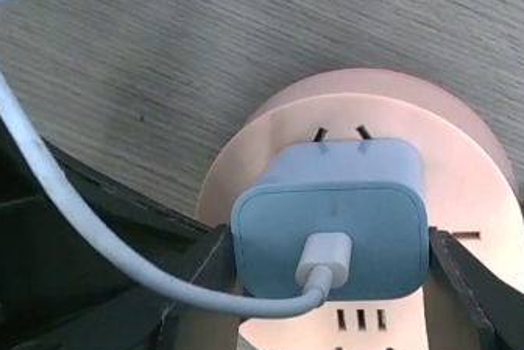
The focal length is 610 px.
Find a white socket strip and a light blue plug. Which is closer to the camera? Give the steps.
White socket strip: at (354, 344), depth ≈ 19.3 cm
Light blue plug: at (359, 188), depth ≈ 12.7 cm
Comparison: 12.7 < 19.3
Answer: light blue plug
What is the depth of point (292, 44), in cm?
22.3
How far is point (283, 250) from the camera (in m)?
0.131
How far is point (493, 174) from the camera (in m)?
0.166
